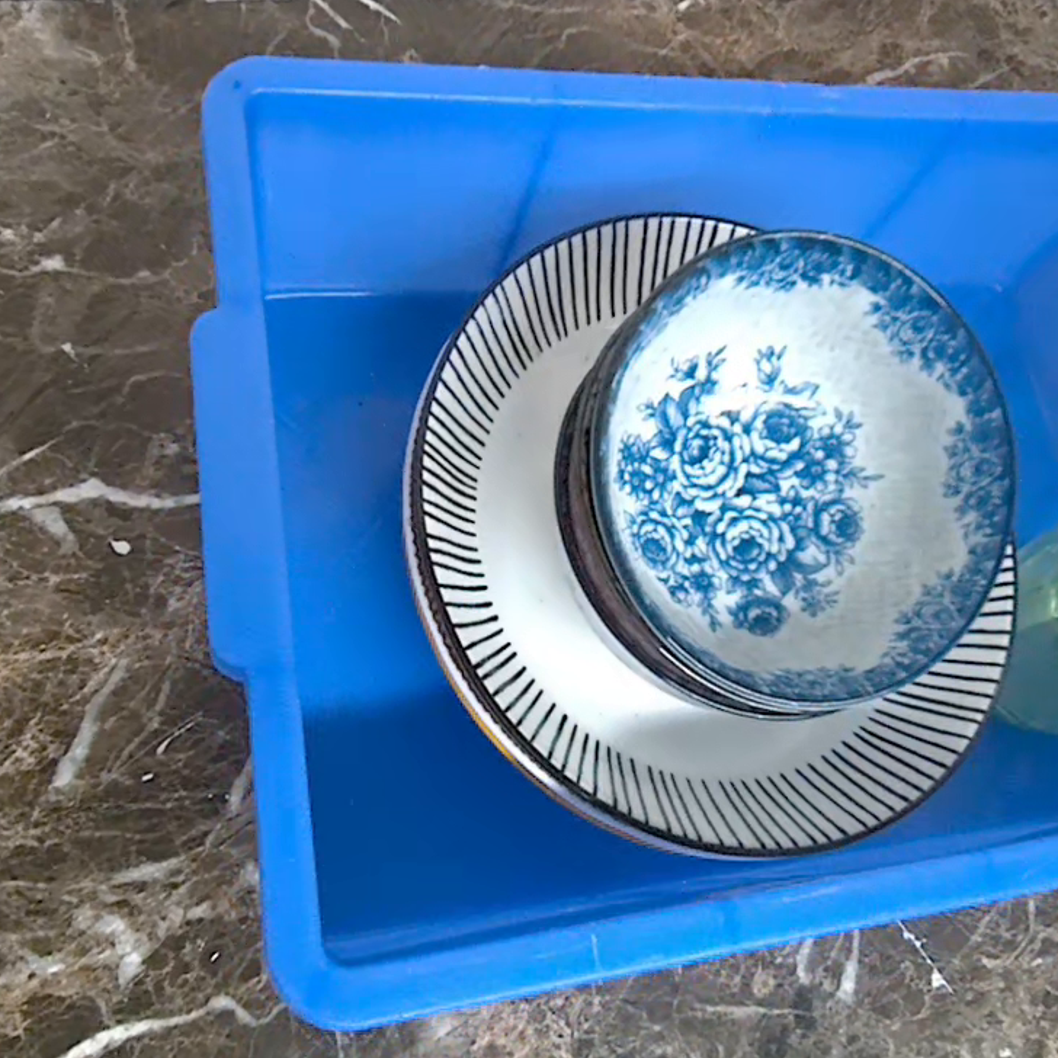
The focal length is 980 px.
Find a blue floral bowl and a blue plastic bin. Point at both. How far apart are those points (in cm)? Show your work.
Blue floral bowl: at (788, 448), depth ~ 30.0 cm
Blue plastic bin: at (391, 176), depth ~ 31.6 cm
Offset in the image plane ~ 14.9 cm
Depth offset = 31.6 - 30.0 = 1.6 cm
Distance = sqrt(offset in the image plane**2 + depth offset**2) = sqrt(14.9**2 + 1.6**2) = 15.0 cm
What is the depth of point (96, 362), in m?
0.35
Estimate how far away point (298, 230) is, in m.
0.33
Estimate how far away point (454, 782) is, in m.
0.32
